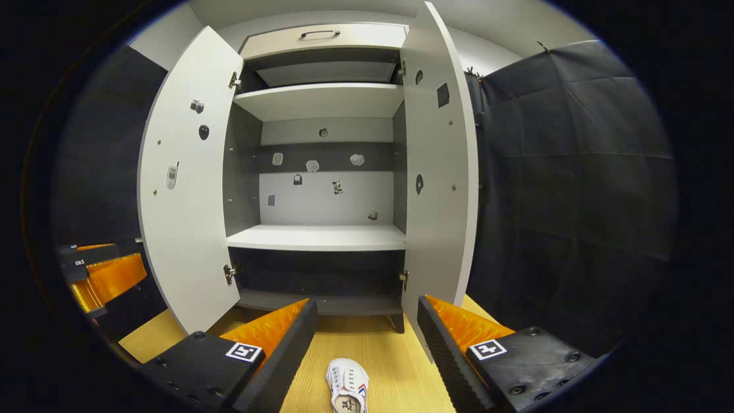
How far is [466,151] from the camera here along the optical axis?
0.708ft

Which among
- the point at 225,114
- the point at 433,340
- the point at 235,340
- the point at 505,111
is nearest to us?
the point at 235,340

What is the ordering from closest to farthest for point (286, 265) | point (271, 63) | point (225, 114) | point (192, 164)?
point (192, 164) → point (225, 114) → point (271, 63) → point (286, 265)

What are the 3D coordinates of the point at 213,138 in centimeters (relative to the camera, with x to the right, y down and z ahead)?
(-36.7, -18.4, 37.5)

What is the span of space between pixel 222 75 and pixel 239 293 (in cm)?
68.3

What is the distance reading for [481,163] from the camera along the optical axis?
3.351 feet

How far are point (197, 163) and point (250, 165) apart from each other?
29.9 centimetres

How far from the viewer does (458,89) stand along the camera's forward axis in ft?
0.678

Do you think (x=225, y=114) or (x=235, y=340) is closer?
(x=235, y=340)

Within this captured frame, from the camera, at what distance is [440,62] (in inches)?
9.10

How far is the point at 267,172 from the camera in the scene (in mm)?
711

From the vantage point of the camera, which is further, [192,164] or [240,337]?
[192,164]

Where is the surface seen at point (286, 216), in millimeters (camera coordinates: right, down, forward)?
(-295, 42, 734)

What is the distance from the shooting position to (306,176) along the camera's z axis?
725mm

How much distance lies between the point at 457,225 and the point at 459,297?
0.372 feet

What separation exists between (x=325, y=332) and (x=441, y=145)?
2.036ft

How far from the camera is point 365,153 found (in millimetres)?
729

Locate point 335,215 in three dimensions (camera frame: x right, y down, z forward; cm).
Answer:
(-11.4, 3.5, 74.5)

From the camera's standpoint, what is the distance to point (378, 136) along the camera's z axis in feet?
2.378

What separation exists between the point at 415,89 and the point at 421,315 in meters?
0.433

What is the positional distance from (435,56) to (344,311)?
0.641 meters

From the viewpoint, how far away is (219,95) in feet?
1.157

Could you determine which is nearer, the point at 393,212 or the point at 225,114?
the point at 225,114
